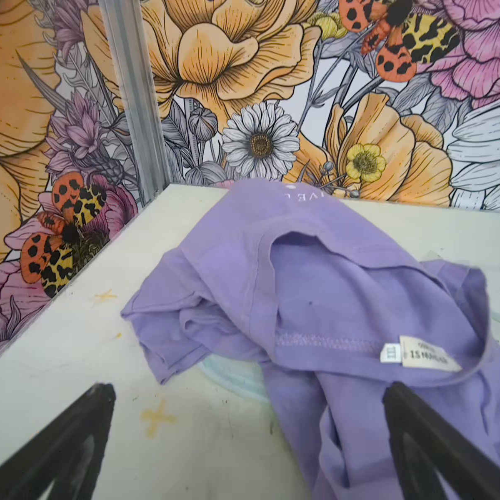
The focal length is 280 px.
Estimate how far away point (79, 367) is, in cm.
22.6
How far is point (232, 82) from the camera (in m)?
0.424
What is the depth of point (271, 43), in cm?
38.7
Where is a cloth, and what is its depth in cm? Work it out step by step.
Position in the image: (335, 294)
Opposite edges: (302, 473), (459, 264)
Size in the image = √((459 - 302)² + (473 - 264)²) = 261 px
Real size ≈ 17.1 cm
Distance from the camera = focal length × real size / size in the image = 280 × 17.1 / 261 = 18.3 cm
